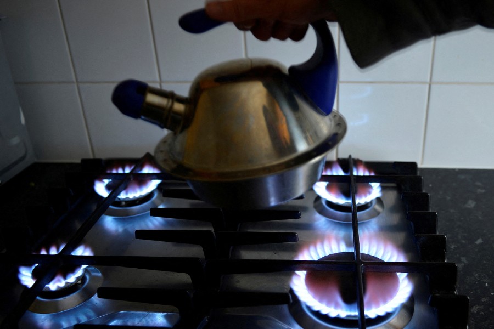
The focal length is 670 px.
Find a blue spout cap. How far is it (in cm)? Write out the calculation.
Location: (129, 97)
Opposite edges: (127, 115), (132, 79)
Apparent size = √((132 − 127)² + (115 − 79)²) = 36 px
Physical size ≈ 3.9 cm
Depth = focal length × physical size ÷ apparent size = 670 × 3.9 ÷ 36 = 72.6 cm
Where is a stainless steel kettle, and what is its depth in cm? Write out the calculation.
Location: (245, 124)
Opposite edges: (123, 113), (344, 119)
Apparent size = √((344 − 123)² + (119 − 113)²) = 221 px
Physical size ≈ 24.3 cm
Depth = focal length × physical size ÷ apparent size = 670 × 24.3 ÷ 221 = 73.7 cm
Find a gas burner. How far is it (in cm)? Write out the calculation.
Location: (62, 283)
Opposite edges: (27, 287), (100, 273)
Apparent size = √((100 − 27)² + (287 − 273)²) = 74 px
Physical size ≈ 9.2 cm
Depth = focal length × physical size ÷ apparent size = 670 × 9.2 ÷ 74 = 83.3 cm
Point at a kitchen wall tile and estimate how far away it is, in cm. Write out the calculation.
Location: (286, 47)
Opposite edges: (247, 51), (337, 41)
Apparent size = √((337 − 247)² + (51 − 41)²) = 91 px
Physical size ≈ 14.4 cm
Depth = focal length × physical size ÷ apparent size = 670 × 14.4 ÷ 91 = 106.0 cm
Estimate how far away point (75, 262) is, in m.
0.839
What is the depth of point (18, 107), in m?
1.181
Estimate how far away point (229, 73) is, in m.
0.754
